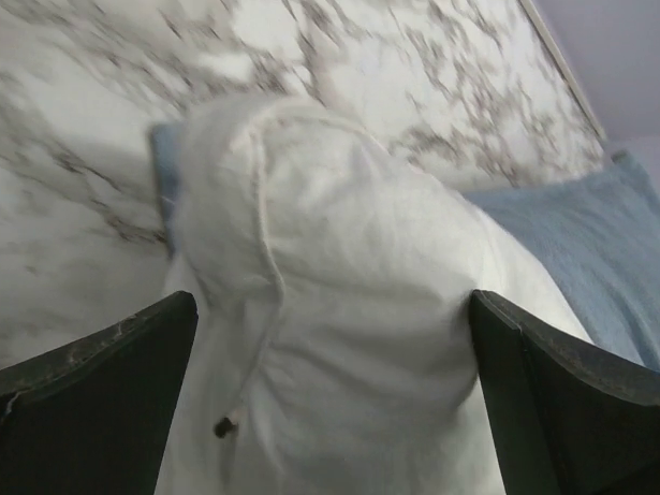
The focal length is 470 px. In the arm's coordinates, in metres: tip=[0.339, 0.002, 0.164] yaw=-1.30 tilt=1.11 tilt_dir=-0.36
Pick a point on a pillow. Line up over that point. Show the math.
Pillow: pixel (341, 253)
Going straight down, the gripper lands at: (335, 301)
Gap right in the image ~ -0.010 m
Gap up in the image ~ 0.016 m
Image right, in the arm's axes = (cos(yaw), sin(yaw)) = (cos(-1.30), sin(-1.30)) = (0.267, -0.964)
Image up, in the arm's axes = (-sin(yaw), cos(yaw)) = (0.964, 0.267)
Move = gap right * image right + gap up * image up = -0.010 * (0.267, -0.964) + 0.016 * (0.964, 0.267) = (0.013, 0.014) m
Goal = tip + move = (0.339, 0.002) + (0.013, 0.014) = (0.352, 0.016) m
Length of the move = sqrt(0.013**2 + 0.014**2) = 0.019 m
Lined up before the move (within 0.02 m)? 0.019 < 0.02, so yes
